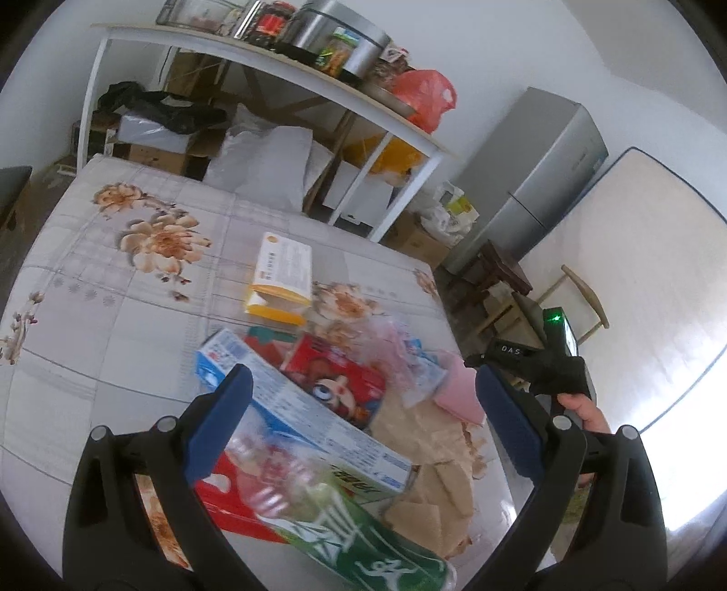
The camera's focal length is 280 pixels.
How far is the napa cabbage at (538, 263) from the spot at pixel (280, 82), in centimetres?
not in this picture
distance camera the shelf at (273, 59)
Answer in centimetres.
42cm
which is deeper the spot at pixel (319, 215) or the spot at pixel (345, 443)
the spot at pixel (319, 215)
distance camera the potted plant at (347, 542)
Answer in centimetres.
potted plant not found
